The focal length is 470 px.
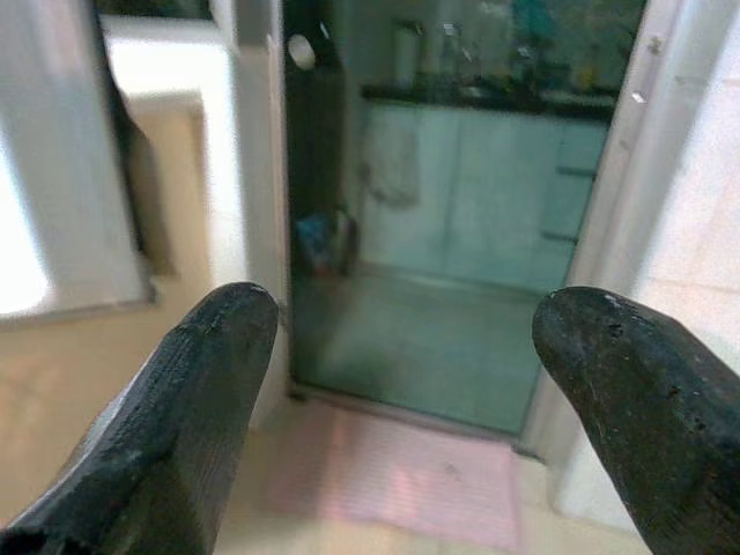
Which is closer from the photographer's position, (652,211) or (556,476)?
(652,211)

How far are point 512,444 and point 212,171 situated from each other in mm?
868

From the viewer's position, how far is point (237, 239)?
845 mm

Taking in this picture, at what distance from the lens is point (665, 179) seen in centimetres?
67.2

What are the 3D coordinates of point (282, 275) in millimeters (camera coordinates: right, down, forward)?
(-179, 6, 968)

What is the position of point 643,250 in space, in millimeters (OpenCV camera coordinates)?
(422, -35, 722)

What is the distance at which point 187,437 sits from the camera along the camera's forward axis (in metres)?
0.061

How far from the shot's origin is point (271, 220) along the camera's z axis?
89.1 cm

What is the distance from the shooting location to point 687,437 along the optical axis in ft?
0.203

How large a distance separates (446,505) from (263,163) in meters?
0.740

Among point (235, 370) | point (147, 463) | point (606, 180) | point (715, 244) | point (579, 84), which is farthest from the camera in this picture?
point (579, 84)

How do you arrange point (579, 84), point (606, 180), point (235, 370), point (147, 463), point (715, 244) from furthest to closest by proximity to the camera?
1. point (579, 84)
2. point (606, 180)
3. point (715, 244)
4. point (235, 370)
5. point (147, 463)

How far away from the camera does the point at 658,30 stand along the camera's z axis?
67.3 centimetres

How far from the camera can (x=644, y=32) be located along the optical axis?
693 millimetres

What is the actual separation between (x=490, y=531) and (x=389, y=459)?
0.239 meters

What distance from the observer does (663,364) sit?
6.7cm

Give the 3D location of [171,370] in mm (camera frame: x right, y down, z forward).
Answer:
(-27, 13, 65)

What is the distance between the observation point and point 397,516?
891 millimetres

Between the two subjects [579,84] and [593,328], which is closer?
[593,328]

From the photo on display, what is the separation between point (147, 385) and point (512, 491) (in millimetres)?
1053

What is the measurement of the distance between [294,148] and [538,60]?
0.542 m

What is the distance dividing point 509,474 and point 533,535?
13.7cm
